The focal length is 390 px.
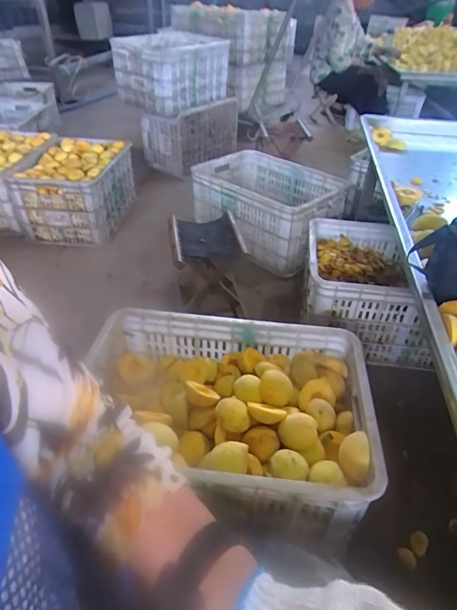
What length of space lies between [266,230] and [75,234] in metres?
0.752

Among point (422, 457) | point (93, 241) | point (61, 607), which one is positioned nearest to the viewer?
point (61, 607)

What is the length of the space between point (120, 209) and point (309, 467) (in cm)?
144.8

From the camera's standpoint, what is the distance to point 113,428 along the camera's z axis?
301mm

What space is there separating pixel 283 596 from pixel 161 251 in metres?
1.425

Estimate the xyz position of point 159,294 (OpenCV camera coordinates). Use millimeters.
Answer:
(-246, -38, 1387)

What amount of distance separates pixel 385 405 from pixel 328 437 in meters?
0.408

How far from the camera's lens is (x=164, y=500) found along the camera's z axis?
271 mm

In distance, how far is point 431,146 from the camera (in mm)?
1540

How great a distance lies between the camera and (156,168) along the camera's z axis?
2.088 m

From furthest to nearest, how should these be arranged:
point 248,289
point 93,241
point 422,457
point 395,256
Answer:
1. point 93,241
2. point 248,289
3. point 395,256
4. point 422,457

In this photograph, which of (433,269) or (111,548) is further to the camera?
(433,269)

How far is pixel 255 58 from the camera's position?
6.974ft

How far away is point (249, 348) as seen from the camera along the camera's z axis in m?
0.841

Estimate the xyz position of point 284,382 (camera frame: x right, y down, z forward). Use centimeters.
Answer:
(10.7, 14.8, 73.6)

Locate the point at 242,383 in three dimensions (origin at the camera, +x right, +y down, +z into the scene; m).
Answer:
(0.028, 0.153, 0.752)

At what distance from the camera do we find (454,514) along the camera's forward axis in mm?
777

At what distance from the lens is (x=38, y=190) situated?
4.609 feet

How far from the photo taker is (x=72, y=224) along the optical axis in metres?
1.505

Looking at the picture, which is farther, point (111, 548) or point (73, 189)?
point (73, 189)

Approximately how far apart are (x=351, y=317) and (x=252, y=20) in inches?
68.72

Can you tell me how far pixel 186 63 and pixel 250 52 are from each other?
60.8cm

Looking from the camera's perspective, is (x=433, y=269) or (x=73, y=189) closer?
(x=433, y=269)
